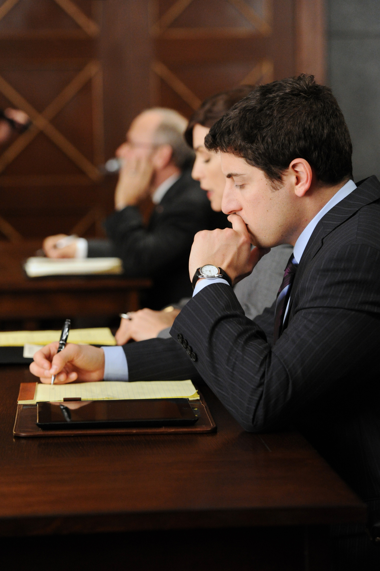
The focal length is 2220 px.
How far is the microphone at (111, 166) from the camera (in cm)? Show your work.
Opposite edges: (99, 167), (121, 164)
Physical size parallel to the image plane ≈ 10.4 cm
Size in the image = √((121 - 99)² + (167 - 164)²) = 22 px
Distance from the camera = focal length · physical size / size in the image = 2220 · 10.4 / 22 = 1049.5 cm
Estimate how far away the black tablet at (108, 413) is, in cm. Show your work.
Opposite edges: (37, 416), (194, 411)
Physical size parallel to the image plane ≈ 24.6 cm
Size in the image = √((194 - 37)² + (416 - 411)²) = 157 px
Distance from the camera = focal length · physical size / size in the image = 2220 · 24.6 / 157 = 347.8 cm
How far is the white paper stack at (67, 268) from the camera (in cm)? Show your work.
Opposite edges: (23, 266), (122, 266)
Physical size parallel to the image plane ≈ 25.4 cm
Size in the image = 122 - 23 = 99 px
Distance from the camera = focal length · physical size / size in the image = 2220 · 25.4 / 99 = 569.6 cm
